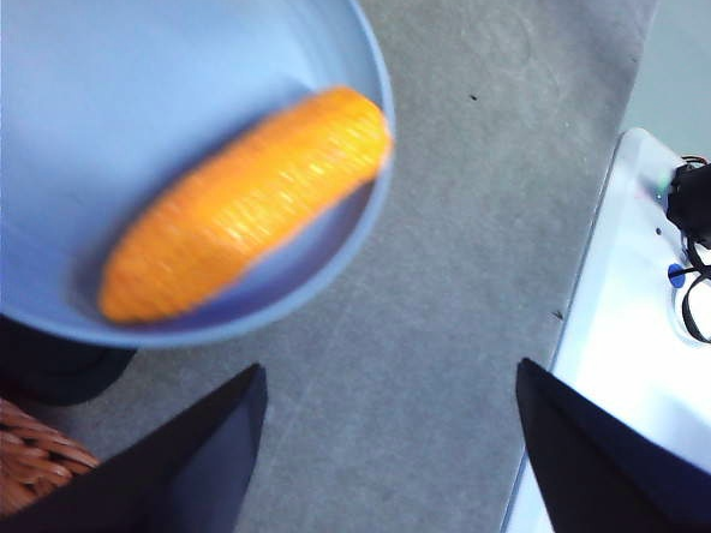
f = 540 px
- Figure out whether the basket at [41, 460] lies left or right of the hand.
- With the gripper as reference, the basket at [41, 460] sits to the left.
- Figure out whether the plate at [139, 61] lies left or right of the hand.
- With the gripper as reference, the plate at [139, 61] sits to the left.
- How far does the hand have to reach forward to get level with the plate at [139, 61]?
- Depth-wise, along the approach, the plate at [139, 61] lies in front of the fingers by 15.1 centimeters.
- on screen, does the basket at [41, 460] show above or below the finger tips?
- In the picture, the basket at [41, 460] is below the finger tips.
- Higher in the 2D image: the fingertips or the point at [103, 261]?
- The point at [103, 261] is higher in the 2D image.
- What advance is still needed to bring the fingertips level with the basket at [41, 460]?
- The forward offset of the basket at [41, 460] from the gripper's fingertips along the gripper's axis is 4.1 centimeters.
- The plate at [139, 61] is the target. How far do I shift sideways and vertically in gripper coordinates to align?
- The in-plane displacement from the gripper axis to the plate at [139, 61] amounts to 11.3 centimeters to the left and 6.2 centimeters up.
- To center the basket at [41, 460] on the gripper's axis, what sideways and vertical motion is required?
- The in-plane displacement from the gripper axis to the basket at [41, 460] amounts to 11.9 centimeters to the left and 6.1 centimeters down.
